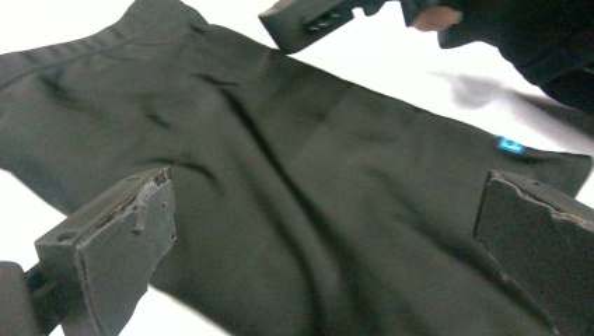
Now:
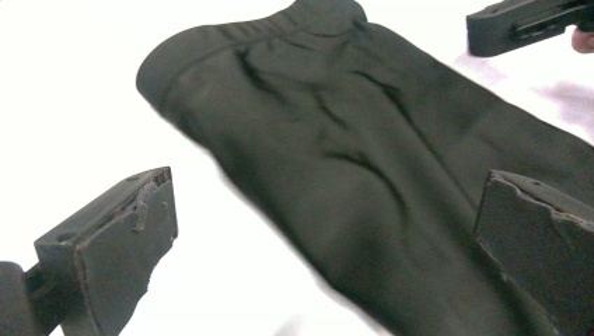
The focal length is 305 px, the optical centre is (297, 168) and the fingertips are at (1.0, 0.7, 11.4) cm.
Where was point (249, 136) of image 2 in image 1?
[53, 156]
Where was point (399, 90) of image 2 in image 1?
[242, 86]
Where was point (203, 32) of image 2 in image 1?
[3, 61]
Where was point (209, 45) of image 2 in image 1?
[8, 73]
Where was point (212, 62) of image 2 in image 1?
[11, 90]
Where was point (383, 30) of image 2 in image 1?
[223, 30]
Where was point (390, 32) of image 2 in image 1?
[230, 32]
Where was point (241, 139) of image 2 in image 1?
[45, 160]
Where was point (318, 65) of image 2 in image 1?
[148, 74]
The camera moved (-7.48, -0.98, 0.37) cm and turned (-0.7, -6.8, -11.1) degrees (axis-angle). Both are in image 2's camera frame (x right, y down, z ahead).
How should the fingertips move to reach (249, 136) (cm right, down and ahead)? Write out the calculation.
Same point in image 1: (53, 156)
Lens distortion: small
Without the rotation = (53, 156) rotated by (0.7, 6.8, 11.1) degrees = (113, 114)
Parallax in x = 113 - 249 = -136 px
Pixels from centre = 113 - 297 = -184 px
Depth = (focal length * move right - pixels from centre * move ahead) / parallax = (305 * (-7.48) - (-184) * 0.37) / (-136) = (-2281.4 - (-68.08)) / (-136) = -2213.32 / (-136) = 16.3 cm
Right of the camera = (x - centre x) * depth / focal length = (249 - 297) * 16.3 / 305 = -2.6 cm
Down from the camera = (y - centre y) * depth / focal length = (136 - 168) * 16.3 / 305 = -1.7 cm
Offset = (right, down, depth) - fingertips = (-2.6, -1.7, 16.3) - (1.0, 0.7, 11.4) = (-3.6, -2.4, 4.9) cm
Would closing now pinch that exact spot? no
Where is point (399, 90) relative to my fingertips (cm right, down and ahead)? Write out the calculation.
Same point in image 1: (242, 86)
Lens distortion: small
Without the rotation = (242, 86) rotated by (0.7, 6.8, 11.1) degrees = (295, 77)
Parallax in x = 295 - 399 = -104 px
Pixels from centre = 295 - 297 = -2 px
Depth = (focal length * move right - pixels from centre * move ahead) / parallax = (305 * (-7.48) - (-2) * 0.37) / (-104) = (-2281.4 - (-0.74)) / (-104) = -2280.66 / (-104) = 21.9 cm
Right of the camera = (x - centre x) * depth / focal length = (399 - 297) * 21.9 / 305 = 7.3 cm
Down from the camera = (y - centre y) * depth / focal length = (90 - 168) * 21.9 / 305 = -5.6 cm
Offset = (right, down, depth) - fingertips = (7.3, -5.6, 21.9) - (1.0, 0.7, 11.4) = (6.3, -6.3, 10.5) cm
Would closing now pinch that exact spot? no
